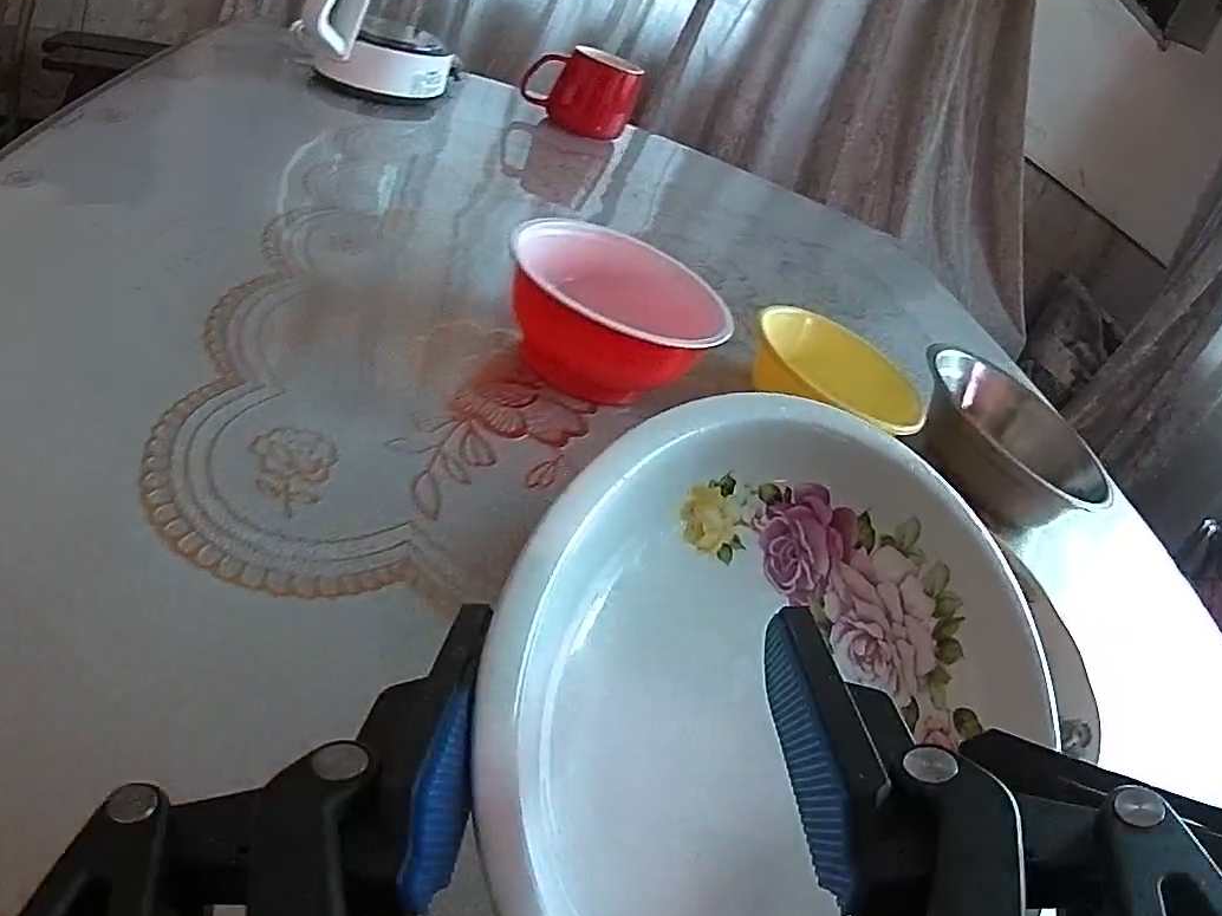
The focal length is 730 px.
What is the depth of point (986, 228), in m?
1.851
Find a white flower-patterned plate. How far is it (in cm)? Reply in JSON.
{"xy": [664, 909], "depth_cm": 10.6}
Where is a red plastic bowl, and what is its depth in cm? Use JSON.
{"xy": [572, 317], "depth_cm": 29.5}
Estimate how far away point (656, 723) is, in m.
0.125
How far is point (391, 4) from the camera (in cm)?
146.8
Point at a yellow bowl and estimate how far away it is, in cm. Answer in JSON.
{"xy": [875, 381], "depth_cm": 43.2}
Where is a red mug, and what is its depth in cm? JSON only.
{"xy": [592, 98], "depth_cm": 67.3}
